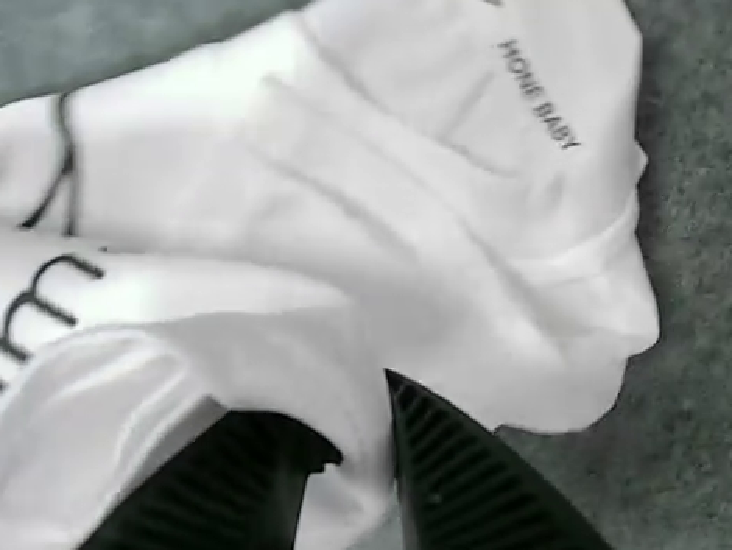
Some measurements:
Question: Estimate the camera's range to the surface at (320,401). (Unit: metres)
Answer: 0.120 metres

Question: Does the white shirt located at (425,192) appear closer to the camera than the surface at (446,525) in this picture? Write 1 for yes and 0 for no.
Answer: 0

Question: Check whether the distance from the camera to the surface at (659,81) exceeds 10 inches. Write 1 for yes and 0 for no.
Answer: 0

